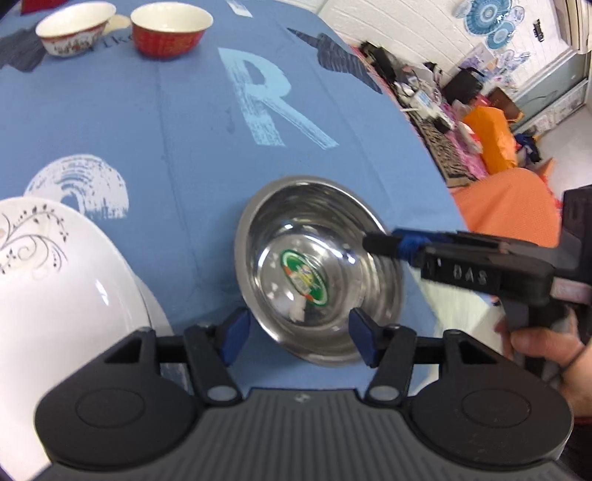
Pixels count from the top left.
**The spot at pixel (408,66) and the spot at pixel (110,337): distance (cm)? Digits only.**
111

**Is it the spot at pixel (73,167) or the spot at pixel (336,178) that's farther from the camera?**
spot at pixel (336,178)

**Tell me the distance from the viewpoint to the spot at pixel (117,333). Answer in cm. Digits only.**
14

